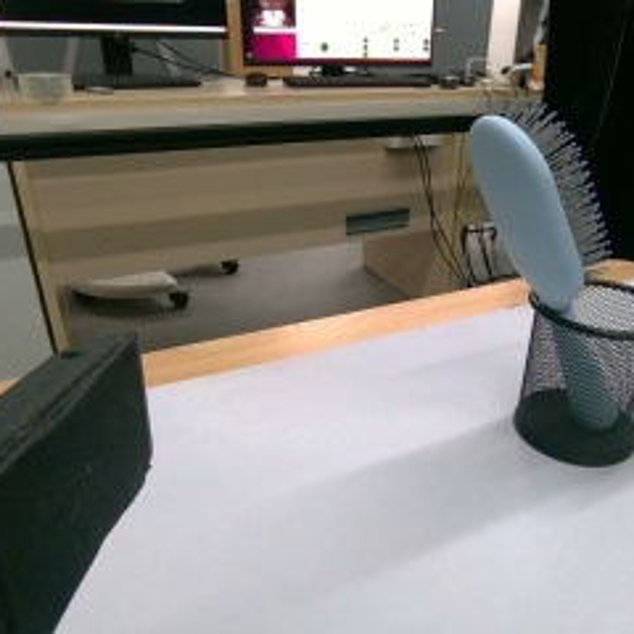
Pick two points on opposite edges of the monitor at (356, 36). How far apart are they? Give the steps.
Actual span ≈ 59.0 cm
Endpoints: (244, 36), (431, 36)
Span in pixels = 431 − 244 = 187 px
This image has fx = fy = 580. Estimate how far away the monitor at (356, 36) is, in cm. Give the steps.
Distance = focal length × actual span ÷ span in pixels = 580 × 59.0 ÷ 187 = 183.0 cm
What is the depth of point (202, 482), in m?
0.350
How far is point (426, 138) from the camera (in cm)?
162.1
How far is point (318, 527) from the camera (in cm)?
32.0
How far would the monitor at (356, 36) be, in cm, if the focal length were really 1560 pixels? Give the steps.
Distance = focal length × actual span ÷ span in pixels = 1560 × 59.0 ÷ 187 = 492.2 cm
